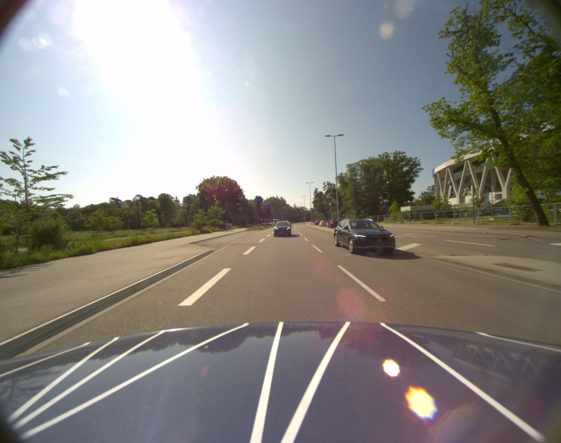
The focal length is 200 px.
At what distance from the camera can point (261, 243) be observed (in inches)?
622

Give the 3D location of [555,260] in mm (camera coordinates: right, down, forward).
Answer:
(10046, 1368, 7240)

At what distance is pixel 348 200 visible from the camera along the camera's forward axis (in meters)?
73.5

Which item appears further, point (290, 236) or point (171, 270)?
point (290, 236)

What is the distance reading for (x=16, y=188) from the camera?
9506 millimetres

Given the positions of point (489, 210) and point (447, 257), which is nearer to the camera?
point (447, 257)

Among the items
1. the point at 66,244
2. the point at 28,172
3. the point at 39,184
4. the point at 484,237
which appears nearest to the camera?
the point at 28,172

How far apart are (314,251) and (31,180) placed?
47.9ft

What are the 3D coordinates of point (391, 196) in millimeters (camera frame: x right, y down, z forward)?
(41182, -10051, 73535)

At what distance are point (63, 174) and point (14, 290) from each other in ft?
28.0

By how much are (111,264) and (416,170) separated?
84026 mm

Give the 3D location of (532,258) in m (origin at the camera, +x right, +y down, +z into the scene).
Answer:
(9.86, 1.38, 7.75)

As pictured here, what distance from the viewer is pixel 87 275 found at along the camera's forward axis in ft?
21.4

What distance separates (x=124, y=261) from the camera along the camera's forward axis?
9.18 m

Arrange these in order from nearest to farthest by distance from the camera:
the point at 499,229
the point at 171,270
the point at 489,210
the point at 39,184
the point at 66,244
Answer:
the point at 171,270, the point at 39,184, the point at 66,244, the point at 499,229, the point at 489,210

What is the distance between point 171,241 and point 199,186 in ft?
198

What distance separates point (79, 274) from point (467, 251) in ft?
53.9

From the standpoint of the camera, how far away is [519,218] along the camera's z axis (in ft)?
75.4

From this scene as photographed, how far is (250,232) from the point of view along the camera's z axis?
31.4 metres

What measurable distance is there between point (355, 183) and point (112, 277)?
2943 inches

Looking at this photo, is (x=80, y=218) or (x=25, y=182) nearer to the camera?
(x=25, y=182)

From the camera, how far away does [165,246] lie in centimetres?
1467

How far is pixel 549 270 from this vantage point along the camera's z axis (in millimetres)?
5597
